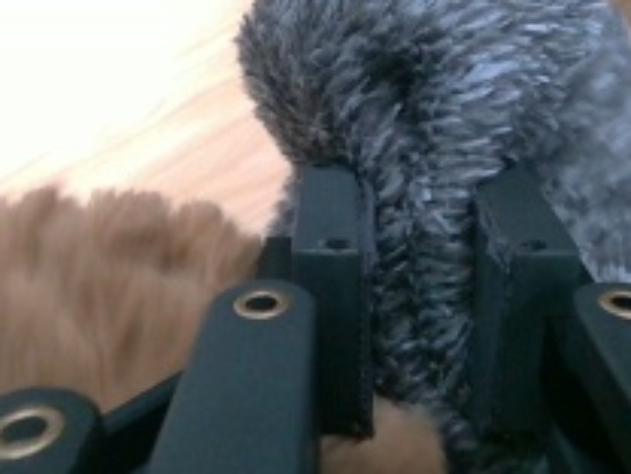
What is the depth value of the grey garment at column 438, row 156?
A: 0.098 meters B: 0.165 meters
=> A: 0.098 meters
What's the z-distance of the spot at pixel column 550, row 423 from the camera?
A: 0.041 meters B: 0.167 meters C: 0.083 meters D: 0.334 meters
=> C: 0.083 meters
depth of the spot at pixel column 353, row 463
A: 0.145 meters B: 0.062 meters C: 0.095 meters
=> C: 0.095 meters
Camera-to-spot at pixel column 505, row 132 range?
A: 0.303 meters B: 0.530 meters C: 0.173 meters D: 0.099 meters
=> D: 0.099 meters
How far away does the spot at pixel column 474, row 393 sit from the point where this was shot?
A: 0.024 meters B: 0.094 meters C: 0.186 meters D: 0.048 meters
=> B: 0.094 meters
I'd like the distance from the camera to the spot at pixel column 414, row 53.
A: 0.317 meters B: 0.147 meters C: 0.216 meters D: 0.100 meters
=> D: 0.100 meters
From the camera, how far is the spot at pixel column 338, row 34?
A: 0.102 meters B: 0.155 meters
=> A: 0.102 meters
